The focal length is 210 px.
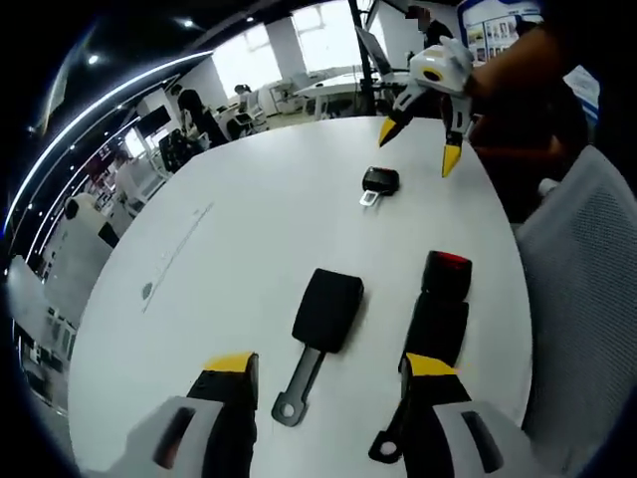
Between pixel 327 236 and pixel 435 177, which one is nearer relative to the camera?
pixel 327 236

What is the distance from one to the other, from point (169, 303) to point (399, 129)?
464 mm

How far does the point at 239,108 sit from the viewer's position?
2.905m

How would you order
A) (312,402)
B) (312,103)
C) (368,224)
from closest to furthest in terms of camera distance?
(312,402) < (368,224) < (312,103)

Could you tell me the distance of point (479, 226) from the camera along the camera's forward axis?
23.4 cm

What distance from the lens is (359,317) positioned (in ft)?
0.672

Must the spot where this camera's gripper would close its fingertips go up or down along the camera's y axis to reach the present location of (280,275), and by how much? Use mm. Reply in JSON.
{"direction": "up", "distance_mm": 31}

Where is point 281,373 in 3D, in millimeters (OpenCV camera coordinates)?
(-47, 121, 183)

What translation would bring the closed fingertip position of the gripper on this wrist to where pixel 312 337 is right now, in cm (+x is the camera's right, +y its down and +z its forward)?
(-1.8, 1.7, 6.4)

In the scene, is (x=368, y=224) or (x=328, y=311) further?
(x=368, y=224)

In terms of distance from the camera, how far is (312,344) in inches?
6.97

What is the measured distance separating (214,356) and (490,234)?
0.387 m

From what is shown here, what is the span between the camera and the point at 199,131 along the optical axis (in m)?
2.375

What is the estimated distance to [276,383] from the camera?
0.178 meters

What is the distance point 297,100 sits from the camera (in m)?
3.415

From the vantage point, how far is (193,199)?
1.577 feet

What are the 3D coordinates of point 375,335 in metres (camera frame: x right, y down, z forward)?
(0.046, 0.079, 0.190)

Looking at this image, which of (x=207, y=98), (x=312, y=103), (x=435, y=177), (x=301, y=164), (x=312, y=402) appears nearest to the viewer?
(x=312, y=402)

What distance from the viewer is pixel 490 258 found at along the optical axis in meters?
0.204

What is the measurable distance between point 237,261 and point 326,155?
29.9cm

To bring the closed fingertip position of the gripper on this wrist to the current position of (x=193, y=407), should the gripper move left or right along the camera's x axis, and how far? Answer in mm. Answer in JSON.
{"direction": "left", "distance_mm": 53}

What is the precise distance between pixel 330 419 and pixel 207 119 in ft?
11.850

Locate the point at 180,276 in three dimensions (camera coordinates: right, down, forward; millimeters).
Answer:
(-261, 41, 305)

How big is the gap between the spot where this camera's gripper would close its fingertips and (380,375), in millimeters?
85

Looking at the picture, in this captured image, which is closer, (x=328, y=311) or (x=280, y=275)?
(x=328, y=311)

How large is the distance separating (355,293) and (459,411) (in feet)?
0.504
